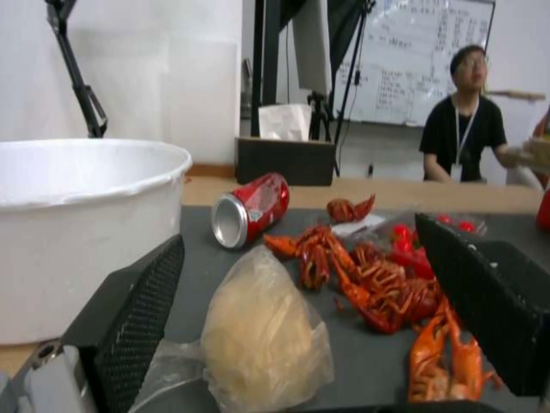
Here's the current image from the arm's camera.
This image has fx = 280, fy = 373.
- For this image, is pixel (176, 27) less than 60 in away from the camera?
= yes
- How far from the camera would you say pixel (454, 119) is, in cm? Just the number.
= 187.6
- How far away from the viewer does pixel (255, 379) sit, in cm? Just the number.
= 15.0
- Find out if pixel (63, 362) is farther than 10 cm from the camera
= no
